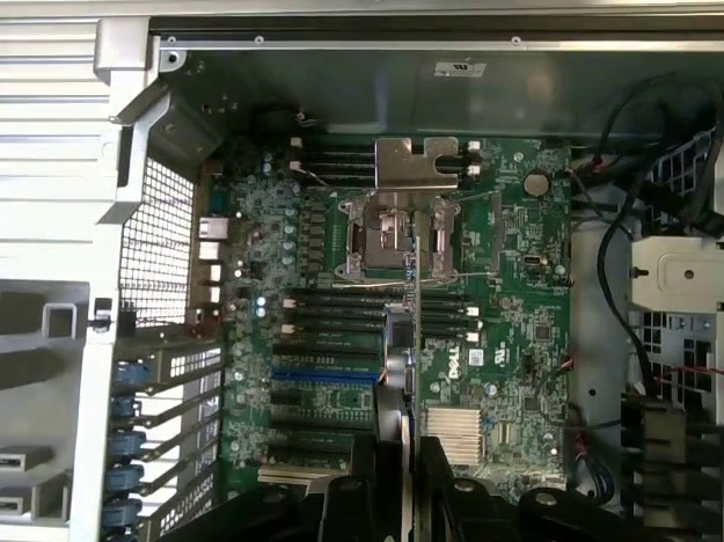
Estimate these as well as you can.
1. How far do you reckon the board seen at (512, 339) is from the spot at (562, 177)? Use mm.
The distance is about 143 mm.
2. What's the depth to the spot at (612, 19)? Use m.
That's 0.244 m.
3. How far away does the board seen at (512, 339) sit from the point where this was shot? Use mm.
Depth: 374 mm.
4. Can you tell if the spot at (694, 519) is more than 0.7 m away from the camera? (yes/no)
no
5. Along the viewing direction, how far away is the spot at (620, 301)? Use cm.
About 36.9 cm from the camera.
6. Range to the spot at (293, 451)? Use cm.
It's 37.4 cm away.
